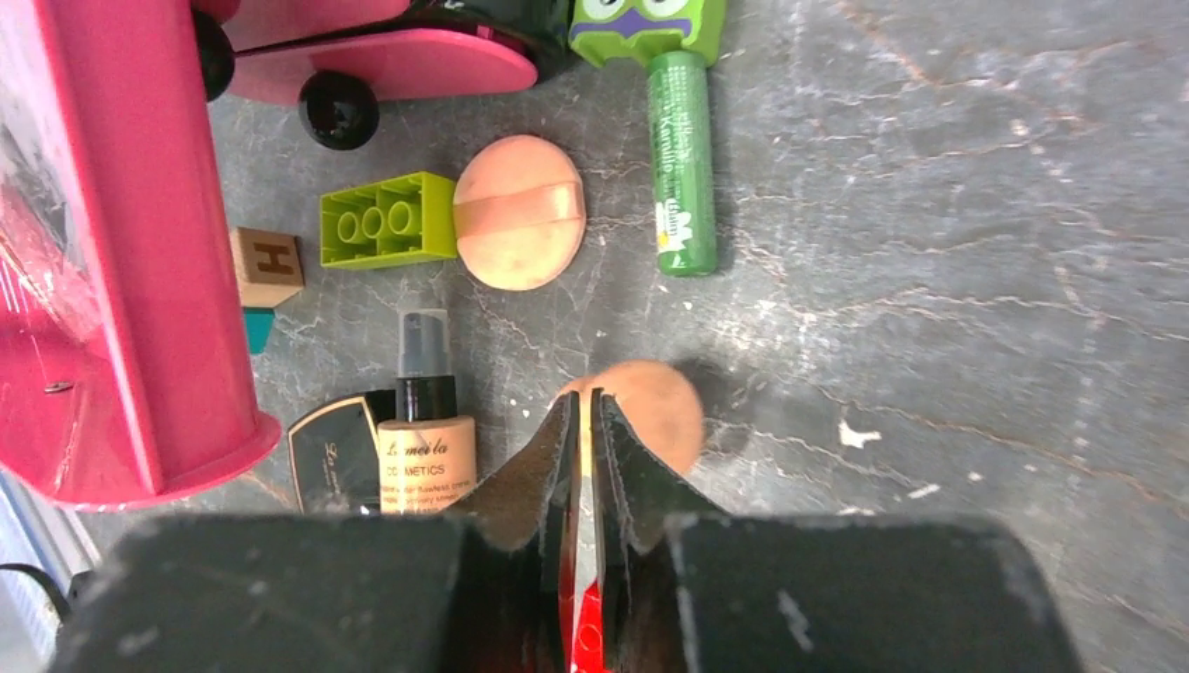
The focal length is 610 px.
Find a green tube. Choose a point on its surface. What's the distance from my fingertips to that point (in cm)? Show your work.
Where the fingertips would meet: pixel (585, 407), depth: about 15.0 cm
Green tube: pixel (679, 98), depth: about 18.5 cm
Forward = object depth - fingertip depth = 18.5 - 15.0 = 3.5 cm
Right of the fingertips: about 2.8 cm
Down from the fingertips: about -9.0 cm
Total distance = sqrt(forward^2 + right^2 + down^2) = sqrt(3.5^2 + 2.8^2 + (-9.0)^2) = 10.1 cm
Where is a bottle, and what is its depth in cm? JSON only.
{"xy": [426, 438], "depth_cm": 22.1}
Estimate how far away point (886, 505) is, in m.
0.17
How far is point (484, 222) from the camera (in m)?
0.23
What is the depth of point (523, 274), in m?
0.22
